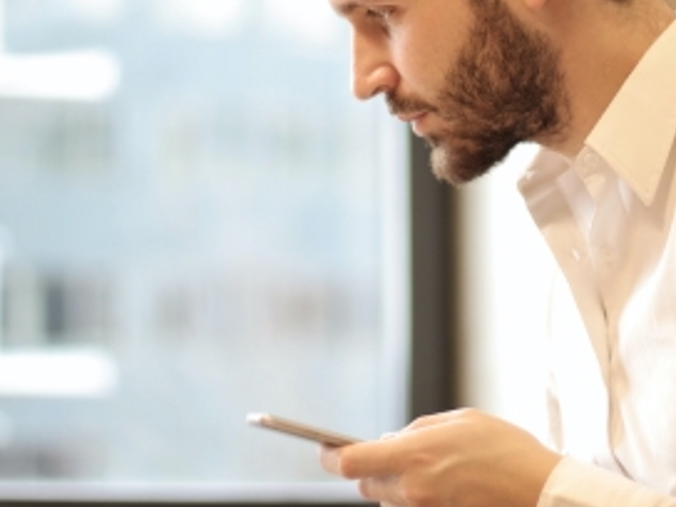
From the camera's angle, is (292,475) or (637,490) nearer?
(637,490)

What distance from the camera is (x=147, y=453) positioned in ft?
10.2

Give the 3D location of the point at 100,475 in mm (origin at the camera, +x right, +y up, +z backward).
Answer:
(-367, -344, -3082)

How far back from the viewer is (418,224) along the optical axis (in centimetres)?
321

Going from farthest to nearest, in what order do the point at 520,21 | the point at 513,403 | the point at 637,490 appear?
the point at 513,403 → the point at 520,21 → the point at 637,490

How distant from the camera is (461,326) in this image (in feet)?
10.5

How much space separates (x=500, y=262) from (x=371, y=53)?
1276mm

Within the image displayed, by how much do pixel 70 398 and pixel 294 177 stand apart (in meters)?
0.51

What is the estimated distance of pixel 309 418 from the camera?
3216 mm

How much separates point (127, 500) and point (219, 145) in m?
0.58

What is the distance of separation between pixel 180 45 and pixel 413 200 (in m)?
0.45

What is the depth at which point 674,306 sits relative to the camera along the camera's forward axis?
62.3 inches

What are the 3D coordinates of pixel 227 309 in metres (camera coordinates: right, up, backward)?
(-0.18, -0.09, -3.16)

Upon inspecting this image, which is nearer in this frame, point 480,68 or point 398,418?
point 480,68

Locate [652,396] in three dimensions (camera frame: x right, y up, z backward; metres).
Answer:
(0.26, -0.12, -1.62)

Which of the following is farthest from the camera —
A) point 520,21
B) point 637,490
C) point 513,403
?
point 513,403

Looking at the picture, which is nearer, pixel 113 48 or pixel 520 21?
pixel 520 21

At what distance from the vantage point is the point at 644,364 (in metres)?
1.63

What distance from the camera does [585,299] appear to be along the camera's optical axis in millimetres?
1708

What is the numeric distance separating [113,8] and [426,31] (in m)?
1.47

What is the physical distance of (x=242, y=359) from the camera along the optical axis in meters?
3.16

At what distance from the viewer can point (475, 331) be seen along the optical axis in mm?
3139

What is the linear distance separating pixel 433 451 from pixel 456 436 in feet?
0.06
